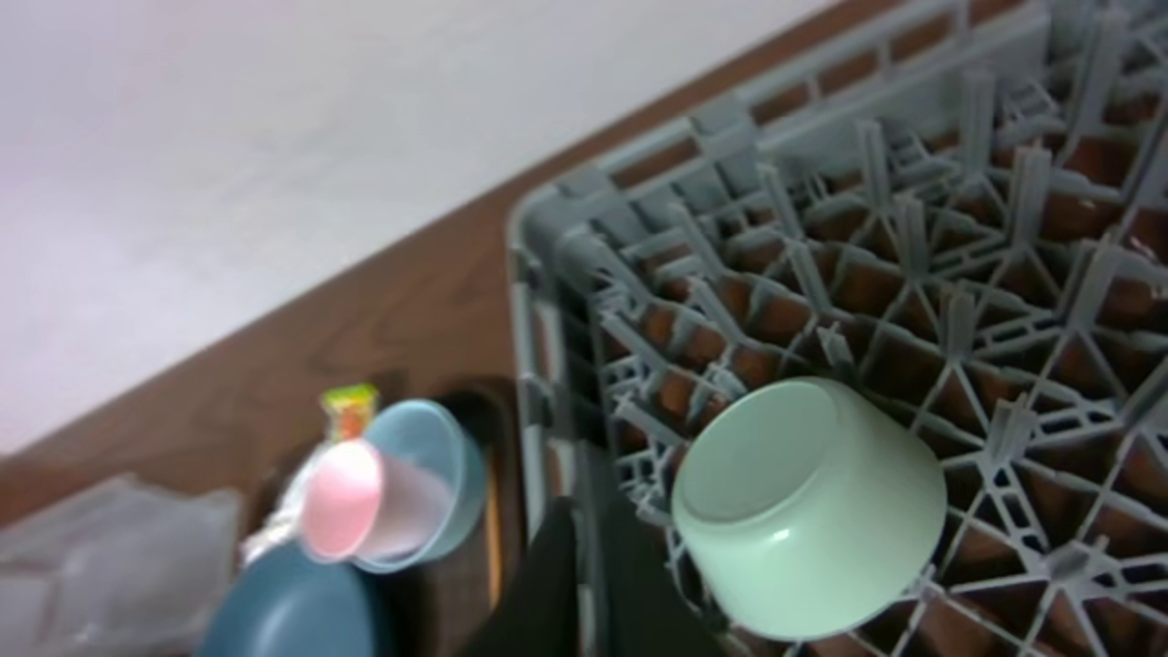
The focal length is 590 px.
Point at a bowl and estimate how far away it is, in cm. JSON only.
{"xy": [809, 490], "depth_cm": 24.3}
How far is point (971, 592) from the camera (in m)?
0.269
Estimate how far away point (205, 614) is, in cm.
53.2
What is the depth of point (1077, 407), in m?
0.268
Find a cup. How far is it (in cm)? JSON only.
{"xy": [378, 502], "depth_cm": 37.0}
